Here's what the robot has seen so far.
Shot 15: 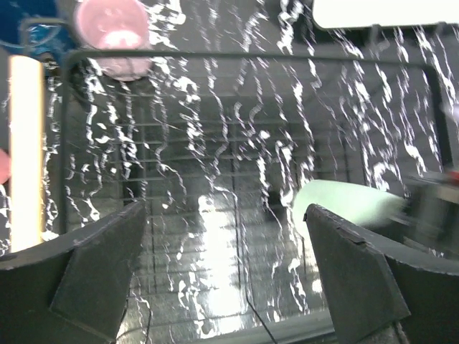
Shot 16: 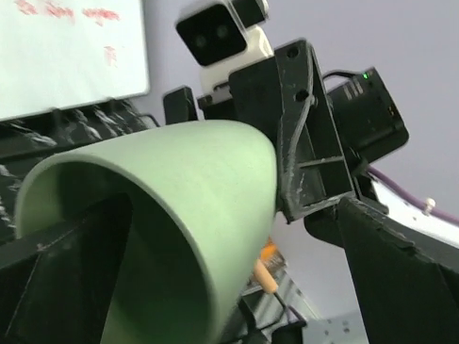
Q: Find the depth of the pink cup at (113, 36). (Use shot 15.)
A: 41.2 centimetres
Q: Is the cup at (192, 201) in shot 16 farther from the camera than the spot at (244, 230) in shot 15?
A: no
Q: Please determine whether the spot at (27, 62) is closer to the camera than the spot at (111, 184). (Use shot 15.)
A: yes
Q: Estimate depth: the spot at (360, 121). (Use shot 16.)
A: 28.6 centimetres
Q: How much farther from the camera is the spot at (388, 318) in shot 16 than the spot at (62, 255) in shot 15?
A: 2.4 centimetres
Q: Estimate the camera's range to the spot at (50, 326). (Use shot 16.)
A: 8.8 centimetres
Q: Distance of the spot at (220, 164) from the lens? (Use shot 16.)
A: 12.3 centimetres
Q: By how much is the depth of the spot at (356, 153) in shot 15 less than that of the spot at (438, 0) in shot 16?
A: 11.1 centimetres
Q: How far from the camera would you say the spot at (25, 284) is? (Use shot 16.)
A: 7.8 centimetres
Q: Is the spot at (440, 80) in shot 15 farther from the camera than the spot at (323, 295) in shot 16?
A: no
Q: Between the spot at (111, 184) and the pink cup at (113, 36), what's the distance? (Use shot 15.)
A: 22.1 centimetres
